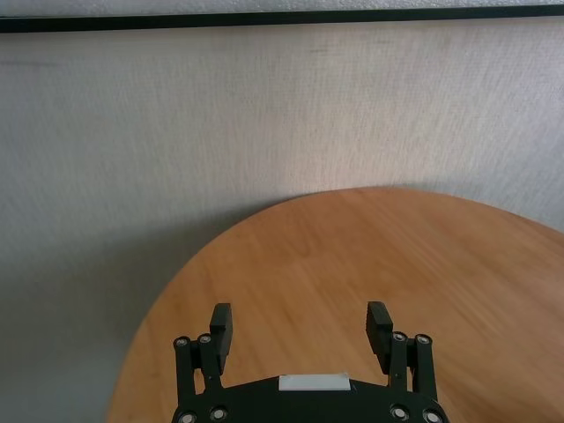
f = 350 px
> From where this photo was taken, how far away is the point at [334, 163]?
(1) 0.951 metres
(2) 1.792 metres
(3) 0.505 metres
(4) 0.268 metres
3
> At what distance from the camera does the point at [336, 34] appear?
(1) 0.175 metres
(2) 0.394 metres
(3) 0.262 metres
2
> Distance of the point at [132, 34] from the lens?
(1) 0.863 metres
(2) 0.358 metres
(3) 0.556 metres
2
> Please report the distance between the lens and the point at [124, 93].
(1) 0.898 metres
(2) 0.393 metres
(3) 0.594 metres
2
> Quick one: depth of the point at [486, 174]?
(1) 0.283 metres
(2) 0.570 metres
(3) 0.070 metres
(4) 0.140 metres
2
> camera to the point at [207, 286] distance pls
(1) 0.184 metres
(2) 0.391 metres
2
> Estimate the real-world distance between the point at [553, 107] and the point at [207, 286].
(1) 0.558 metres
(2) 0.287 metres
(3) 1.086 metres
1
